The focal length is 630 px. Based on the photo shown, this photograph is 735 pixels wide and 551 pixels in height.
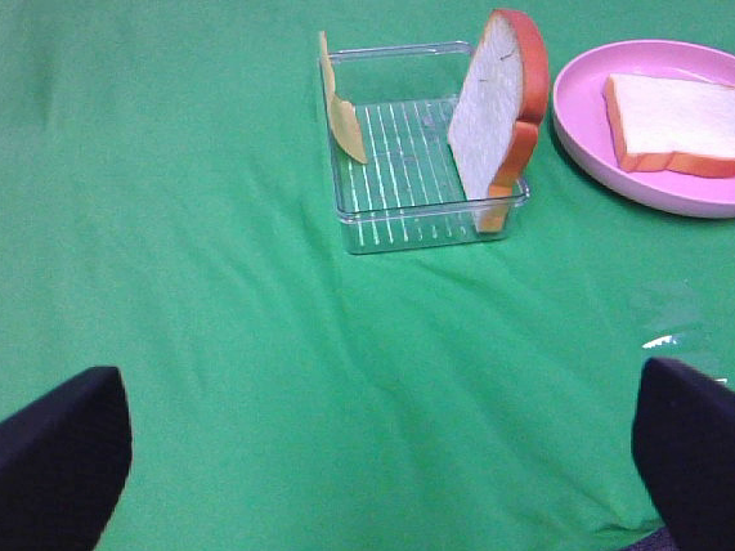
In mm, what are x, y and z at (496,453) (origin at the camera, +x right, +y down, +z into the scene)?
(75, 103, 375)

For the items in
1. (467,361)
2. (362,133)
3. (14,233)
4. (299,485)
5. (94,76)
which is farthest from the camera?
(94,76)

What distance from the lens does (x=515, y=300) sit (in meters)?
0.44

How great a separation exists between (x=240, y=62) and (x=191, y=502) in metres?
0.41

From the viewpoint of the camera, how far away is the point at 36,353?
42.0cm

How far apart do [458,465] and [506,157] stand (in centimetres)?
19.5

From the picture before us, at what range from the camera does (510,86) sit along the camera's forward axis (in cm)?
40.7

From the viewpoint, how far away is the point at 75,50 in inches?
24.36

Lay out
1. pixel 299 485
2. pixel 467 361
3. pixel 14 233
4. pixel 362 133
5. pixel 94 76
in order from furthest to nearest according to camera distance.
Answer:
1. pixel 94 76
2. pixel 362 133
3. pixel 14 233
4. pixel 467 361
5. pixel 299 485

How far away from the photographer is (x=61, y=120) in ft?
1.83

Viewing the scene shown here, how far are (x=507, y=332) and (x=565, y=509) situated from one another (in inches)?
4.43

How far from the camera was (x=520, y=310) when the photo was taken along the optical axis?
43.2cm

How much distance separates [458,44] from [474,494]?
371mm

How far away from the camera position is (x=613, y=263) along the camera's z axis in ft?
1.49

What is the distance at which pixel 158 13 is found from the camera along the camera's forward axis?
25.91 inches

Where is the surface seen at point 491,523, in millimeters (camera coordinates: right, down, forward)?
(67, 133, 352)

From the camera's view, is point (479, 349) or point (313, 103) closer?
point (479, 349)

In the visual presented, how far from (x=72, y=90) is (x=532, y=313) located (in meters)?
0.45

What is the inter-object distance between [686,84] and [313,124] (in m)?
0.32

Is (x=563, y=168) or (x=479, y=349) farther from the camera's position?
(x=563, y=168)

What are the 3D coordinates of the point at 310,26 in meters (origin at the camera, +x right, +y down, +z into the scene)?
(-0.058, -0.255, 0.641)

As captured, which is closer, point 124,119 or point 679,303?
point 679,303

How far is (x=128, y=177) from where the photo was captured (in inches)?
20.26
